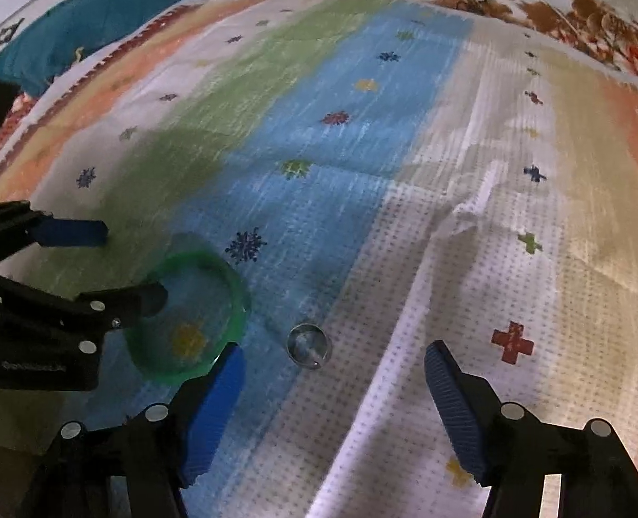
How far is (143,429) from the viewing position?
0.216 feet

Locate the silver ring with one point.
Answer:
(308, 345)

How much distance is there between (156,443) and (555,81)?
411 mm

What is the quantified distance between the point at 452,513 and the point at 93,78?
0.653m

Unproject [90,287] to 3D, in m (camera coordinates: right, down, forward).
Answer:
(-0.149, 0.017, 0.173)

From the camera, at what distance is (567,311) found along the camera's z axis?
125 mm

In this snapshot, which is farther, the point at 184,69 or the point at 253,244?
the point at 184,69

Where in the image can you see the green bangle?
(236,294)

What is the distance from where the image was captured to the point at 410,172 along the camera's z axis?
0.181 meters

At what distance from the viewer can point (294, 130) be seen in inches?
8.55

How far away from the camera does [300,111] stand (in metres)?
0.229

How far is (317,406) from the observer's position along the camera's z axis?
0.409ft

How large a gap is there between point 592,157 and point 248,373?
0.284 meters

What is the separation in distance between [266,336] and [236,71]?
266 mm

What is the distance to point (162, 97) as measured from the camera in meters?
0.275

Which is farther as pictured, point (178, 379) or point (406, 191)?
point (406, 191)

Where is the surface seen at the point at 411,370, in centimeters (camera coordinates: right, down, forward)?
(3.8, 4.7, 12.6)

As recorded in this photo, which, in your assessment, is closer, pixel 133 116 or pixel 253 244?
pixel 253 244

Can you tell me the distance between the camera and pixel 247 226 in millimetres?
179
